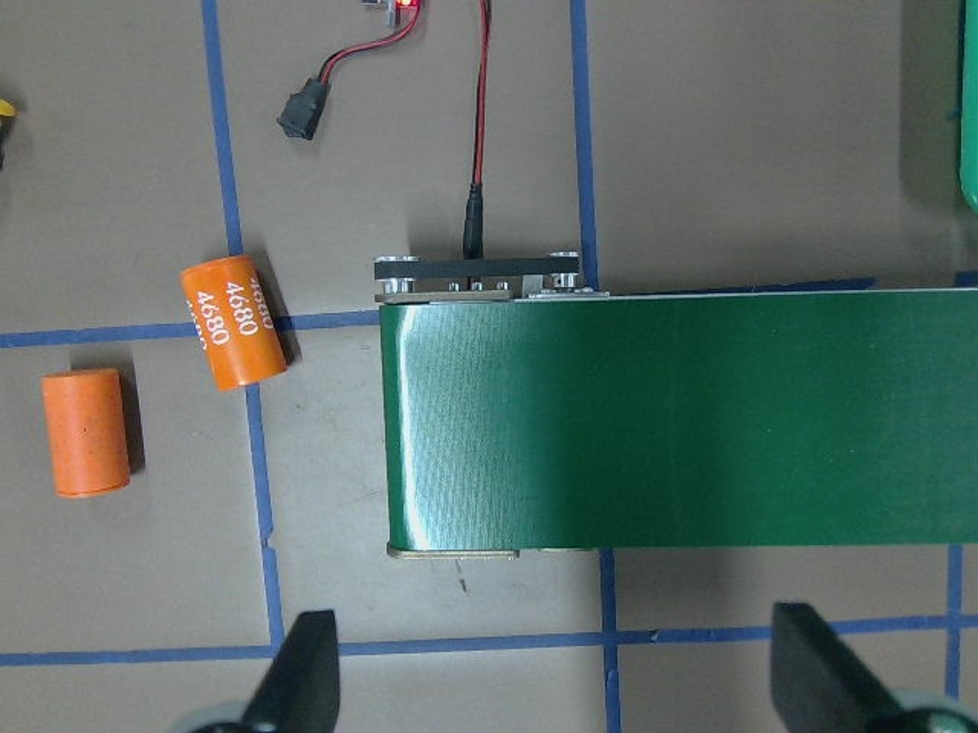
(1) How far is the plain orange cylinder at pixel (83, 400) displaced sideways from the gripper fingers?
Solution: Left by 0.284 m
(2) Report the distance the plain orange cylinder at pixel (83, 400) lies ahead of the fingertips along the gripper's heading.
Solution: 0.305 m
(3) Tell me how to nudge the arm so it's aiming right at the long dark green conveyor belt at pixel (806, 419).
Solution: Right by 0.165 m; up by 0.001 m
